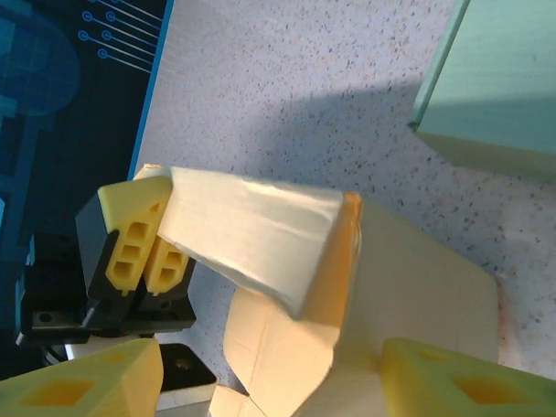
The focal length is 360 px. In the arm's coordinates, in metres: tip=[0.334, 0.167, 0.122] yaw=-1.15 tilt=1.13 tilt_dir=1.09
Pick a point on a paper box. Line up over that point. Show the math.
Paper box: at (359, 279)
Where the gripper would land: (474, 349)
Offset right in the image ≈ 0.019 m (measured in the arm's xy plane; from this camera angle, the point appears left of the landing spot)
Offset up in the image ≈ 0.019 m
Image right, in the arm's axes = (cos(yaw), sin(yaw)) = (cos(-1.15), sin(-1.15)) = (0.408, -0.913)
Image up, in the arm's axes = (-sin(yaw), cos(yaw)) = (0.913, 0.408)
Move = offset right × image right + offset up × image up = 0.019 × (0.408, -0.913) + 0.019 × (0.913, 0.408) = (0.025, -0.010) m
New position = tip + move = (0.334, 0.167) + (0.025, -0.010) = (0.359, 0.157) m
Length of the move = √(0.025² + (-0.010)²) = 0.027 m
Lined up already (within 0.02 m)? 0.027 ≥ 0.02, so no
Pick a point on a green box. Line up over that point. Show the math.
Green box: at (486, 105)
Where the gripper would land: (474, 349)
Offset right in the image ≈ 0.040 m
Offset up in the image ≈ 0.086 m
Image right, in the arm's axes = (cos(yaw), sin(yaw)) = (cos(-1.15), sin(-1.15)) = (0.408, -0.913)
Image up, in the arm's axes = (-sin(yaw), cos(yaw)) = (0.913, 0.408)
Move = offset right × image right + offset up × image up = 0.040 × (0.408, -0.913) + 0.086 × (0.913, 0.408) = (0.095, -0.001) m
New position = tip + move = (0.334, 0.167) + (0.095, -0.001) = (0.429, 0.166) m
Length of the move = √(0.095² + (-0.001)²) = 0.095 m
Lined up already (within 0.02 m)? 0.095 ≥ 0.02, so no
